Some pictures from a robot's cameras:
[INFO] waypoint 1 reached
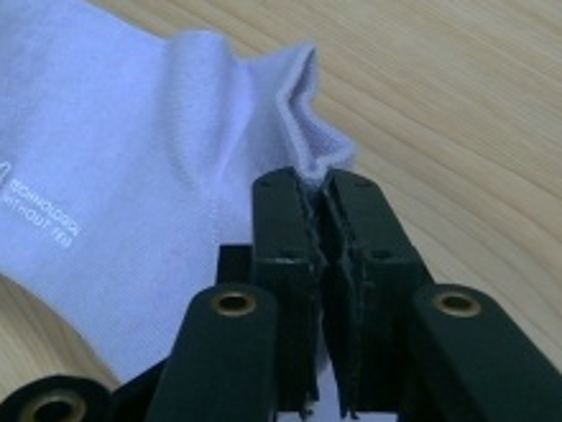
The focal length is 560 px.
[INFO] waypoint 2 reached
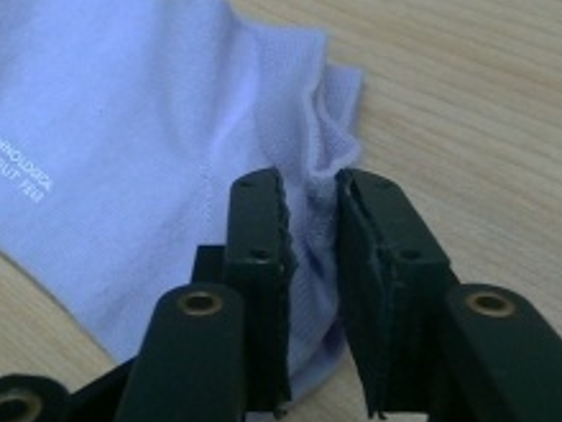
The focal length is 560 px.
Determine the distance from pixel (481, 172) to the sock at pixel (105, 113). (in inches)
Best guess: 3.7 in.
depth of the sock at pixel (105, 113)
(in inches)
It's about 5.3 in away.
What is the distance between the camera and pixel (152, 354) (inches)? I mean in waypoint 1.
Around 4.2 in.
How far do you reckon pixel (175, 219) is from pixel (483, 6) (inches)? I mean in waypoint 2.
4.3 in
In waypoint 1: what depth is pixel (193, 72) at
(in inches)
5.1 in.
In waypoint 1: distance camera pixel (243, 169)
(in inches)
Somewhere near 4.7 in.
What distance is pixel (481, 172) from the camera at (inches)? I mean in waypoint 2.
It's 5.5 in away.
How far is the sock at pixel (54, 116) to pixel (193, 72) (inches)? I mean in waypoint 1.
It comes to 1.8 in.
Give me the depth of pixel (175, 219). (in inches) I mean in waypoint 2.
Close to 4.5 in.
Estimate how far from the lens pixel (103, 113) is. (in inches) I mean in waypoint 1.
Maybe 5.7 in.
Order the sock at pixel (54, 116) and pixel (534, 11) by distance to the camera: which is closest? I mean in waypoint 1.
The sock at pixel (54, 116), I think.
